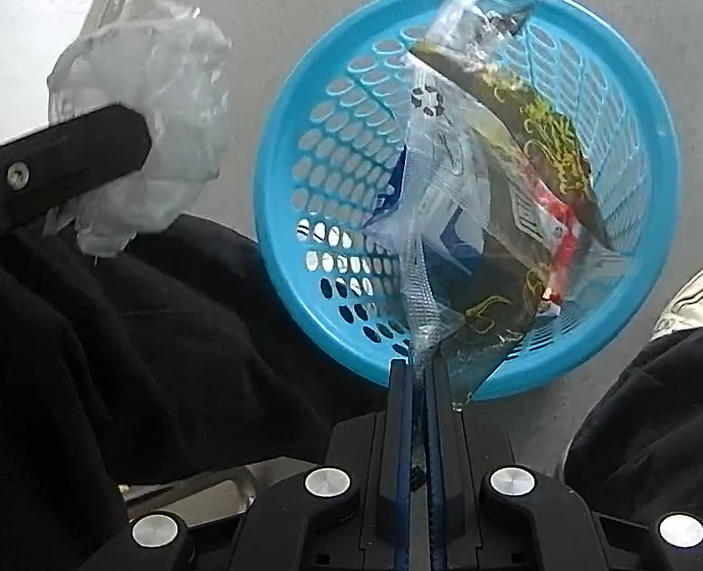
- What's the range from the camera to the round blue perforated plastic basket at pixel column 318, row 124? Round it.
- About 38 centimeters.
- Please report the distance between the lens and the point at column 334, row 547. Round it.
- 7 centimeters from the camera.
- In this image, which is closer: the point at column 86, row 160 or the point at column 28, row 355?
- The point at column 86, row 160 sits closer.
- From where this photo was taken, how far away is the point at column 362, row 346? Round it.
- Somewhere near 33 centimeters.
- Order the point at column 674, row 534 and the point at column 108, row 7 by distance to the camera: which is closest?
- The point at column 674, row 534, I think.
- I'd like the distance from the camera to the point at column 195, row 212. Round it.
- 68 centimeters or so.
